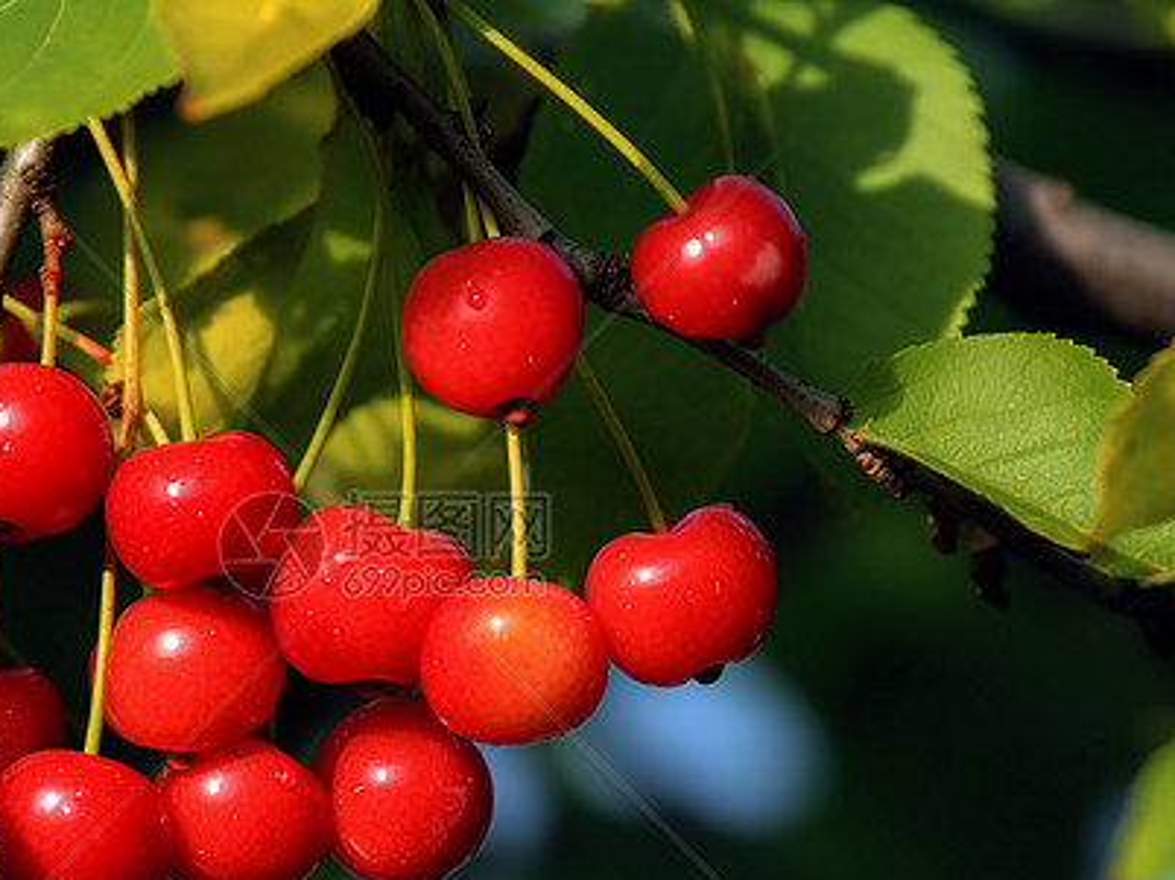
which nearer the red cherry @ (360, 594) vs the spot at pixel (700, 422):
The red cherry @ (360, 594).
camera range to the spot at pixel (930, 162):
0.336 m.
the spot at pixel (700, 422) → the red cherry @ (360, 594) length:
0.067 m.
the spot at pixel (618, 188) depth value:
0.331 m.
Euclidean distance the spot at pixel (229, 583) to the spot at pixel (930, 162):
0.110 m.
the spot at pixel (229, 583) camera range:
0.283 m.
